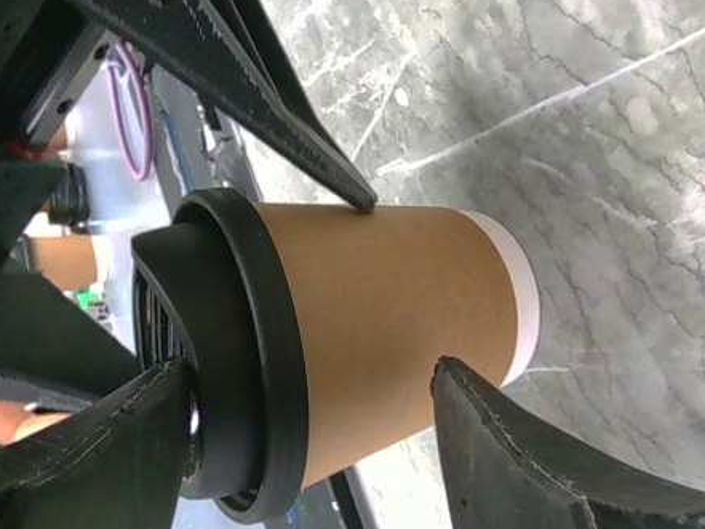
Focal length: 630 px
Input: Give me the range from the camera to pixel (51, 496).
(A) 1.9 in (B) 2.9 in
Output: B
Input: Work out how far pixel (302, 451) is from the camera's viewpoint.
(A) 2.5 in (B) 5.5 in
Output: B
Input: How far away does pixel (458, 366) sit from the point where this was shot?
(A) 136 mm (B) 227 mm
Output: A
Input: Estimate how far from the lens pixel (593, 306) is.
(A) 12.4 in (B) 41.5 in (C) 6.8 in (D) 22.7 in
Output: C
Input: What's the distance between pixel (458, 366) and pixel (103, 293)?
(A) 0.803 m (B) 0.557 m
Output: A
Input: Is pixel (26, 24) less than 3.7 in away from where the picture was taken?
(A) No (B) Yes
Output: A
